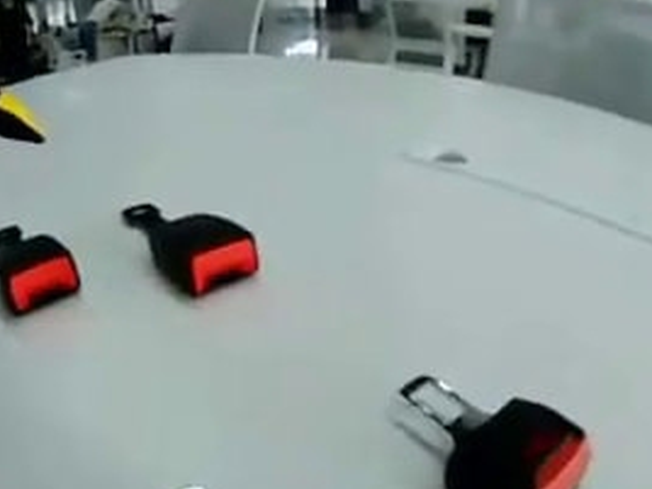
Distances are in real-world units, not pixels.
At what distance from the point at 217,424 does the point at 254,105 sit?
639 mm

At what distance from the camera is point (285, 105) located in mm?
778

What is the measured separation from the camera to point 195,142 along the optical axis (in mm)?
598

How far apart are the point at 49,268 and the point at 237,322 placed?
121mm

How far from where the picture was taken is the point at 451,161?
545 mm

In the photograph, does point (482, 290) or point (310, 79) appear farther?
point (310, 79)

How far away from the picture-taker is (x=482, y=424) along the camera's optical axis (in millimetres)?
190

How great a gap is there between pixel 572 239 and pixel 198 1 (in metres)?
1.740

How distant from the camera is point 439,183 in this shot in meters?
0.483

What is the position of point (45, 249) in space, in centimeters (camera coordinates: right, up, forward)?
(-17.7, 0.0, 29.3)

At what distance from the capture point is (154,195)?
1.461 ft

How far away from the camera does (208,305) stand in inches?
11.49

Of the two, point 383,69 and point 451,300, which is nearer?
point 451,300

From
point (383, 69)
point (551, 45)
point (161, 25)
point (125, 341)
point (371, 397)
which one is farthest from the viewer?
point (161, 25)

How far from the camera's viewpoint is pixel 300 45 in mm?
5689

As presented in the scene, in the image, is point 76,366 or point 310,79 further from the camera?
point 310,79

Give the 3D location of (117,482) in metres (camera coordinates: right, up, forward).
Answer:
(-0.080, -0.095, 0.177)

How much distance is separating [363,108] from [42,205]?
0.493 meters

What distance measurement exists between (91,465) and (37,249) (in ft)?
0.557

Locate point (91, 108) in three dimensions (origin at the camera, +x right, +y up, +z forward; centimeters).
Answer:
(-41.4, 26.0, 84.8)

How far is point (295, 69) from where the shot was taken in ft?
3.788

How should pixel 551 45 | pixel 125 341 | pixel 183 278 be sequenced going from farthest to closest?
pixel 551 45, pixel 183 278, pixel 125 341

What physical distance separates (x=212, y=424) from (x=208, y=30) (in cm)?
168.8
